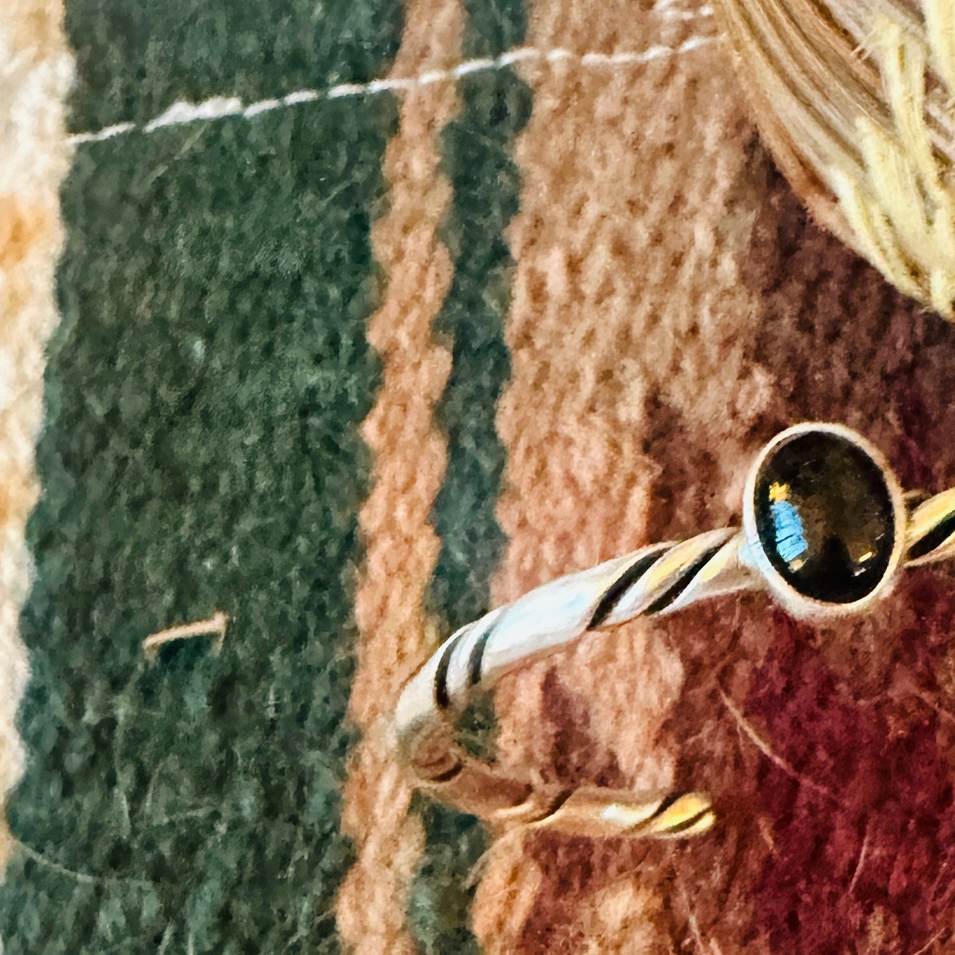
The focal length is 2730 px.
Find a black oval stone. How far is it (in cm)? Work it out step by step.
Location: (825, 515)
Opposite edges: (803, 431), (848, 602)
Size in the image = √((848 − 803)² + (602 − 431)²) = 177 px
Actual size ≈ 1.1 cm
Distance = focal length × actual size ÷ size in the image = 2730 × 1.1 ÷ 177 = 17.0 cm
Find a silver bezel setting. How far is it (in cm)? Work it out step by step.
Location: (769, 565)
Opposite edges: (811, 420), (827, 620)
Size in the image = √((827 − 811)² + (620 − 420)²) = 201 px
Actual size ≈ 1.2 cm
Distance = focal length × actual size ÷ size in the image = 2730 × 1.2 ÷ 201 = 16.3 cm
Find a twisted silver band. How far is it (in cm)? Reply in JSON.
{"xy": [751, 565], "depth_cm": 16.9}
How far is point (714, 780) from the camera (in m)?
0.245
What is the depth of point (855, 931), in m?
0.241
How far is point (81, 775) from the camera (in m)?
0.250
